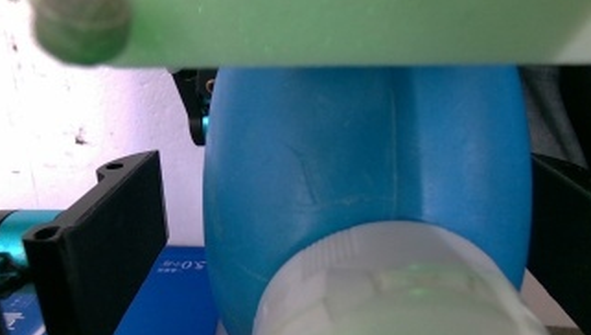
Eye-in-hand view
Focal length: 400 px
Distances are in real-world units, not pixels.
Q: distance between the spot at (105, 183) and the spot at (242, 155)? ~0.034 m
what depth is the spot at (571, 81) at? Its depth is about 0.344 m.
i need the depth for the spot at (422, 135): Depth: 0.065 m.
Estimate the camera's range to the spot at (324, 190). Roughly 0.065 m from the viewpoint.
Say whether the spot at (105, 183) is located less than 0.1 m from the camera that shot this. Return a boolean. true
